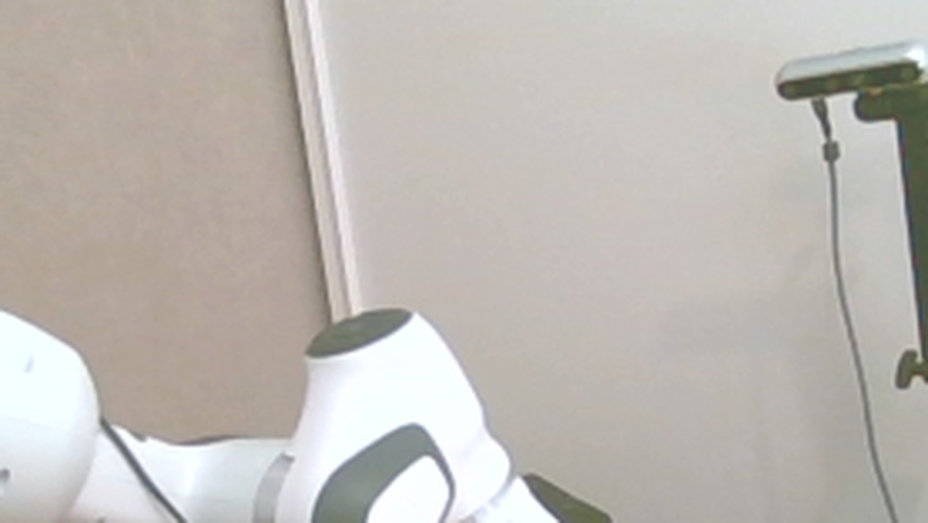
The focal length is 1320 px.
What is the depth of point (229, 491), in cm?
77.7
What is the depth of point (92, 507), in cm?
72.9
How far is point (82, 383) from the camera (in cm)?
59.8
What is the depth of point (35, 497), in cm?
58.1
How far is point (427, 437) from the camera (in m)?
0.760
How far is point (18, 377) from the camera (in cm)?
56.7
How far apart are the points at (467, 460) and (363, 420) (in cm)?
8.3
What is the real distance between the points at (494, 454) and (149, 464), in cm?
21.1
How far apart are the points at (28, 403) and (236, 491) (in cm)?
21.7
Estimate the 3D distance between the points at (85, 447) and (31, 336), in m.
0.054
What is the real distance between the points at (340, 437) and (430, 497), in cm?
6.2
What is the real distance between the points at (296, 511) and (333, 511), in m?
0.024
